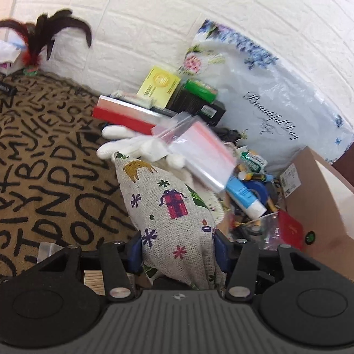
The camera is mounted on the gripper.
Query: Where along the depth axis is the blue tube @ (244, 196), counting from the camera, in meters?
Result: ~0.306 meters
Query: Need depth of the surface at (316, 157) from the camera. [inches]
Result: ~17.3 inches
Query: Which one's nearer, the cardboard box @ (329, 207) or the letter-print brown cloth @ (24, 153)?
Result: The letter-print brown cloth
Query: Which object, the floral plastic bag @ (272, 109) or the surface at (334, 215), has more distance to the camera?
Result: The floral plastic bag @ (272, 109)
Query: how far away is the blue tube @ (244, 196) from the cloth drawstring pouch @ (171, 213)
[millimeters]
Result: ~201 millimeters
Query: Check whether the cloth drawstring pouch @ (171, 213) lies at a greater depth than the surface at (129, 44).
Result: No
